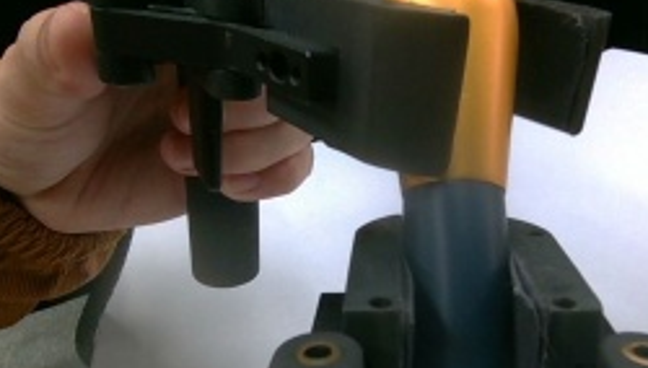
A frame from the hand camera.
Q1. Which of the two, the point at (257, 182) or the point at (416, 283), is further from the camera? Answer in JSON.
A1. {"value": "point at (257, 182)"}

Q2. camera to the point at (550, 55) distance pls
(in mm) Answer in JSON.
A2. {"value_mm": 109}

Q3. Tell me the distance between the point at (343, 366) and the point at (257, 182). (in mm) Answer in JSON.
A3. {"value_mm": 137}

Q4. Which of these is closer to the viewer: the point at (330, 260) or the point at (338, 159)? Answer in JSON.
A4. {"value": "point at (330, 260)"}

Q5. Please tell me the depth of the point at (27, 45) as seen from the camera. (in mm) Answer in JSON.
A5. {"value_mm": 158}

Q6. I want to know how far the point at (343, 366) is from the camera. (in mm) Answer in JSON.
A6. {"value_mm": 60}

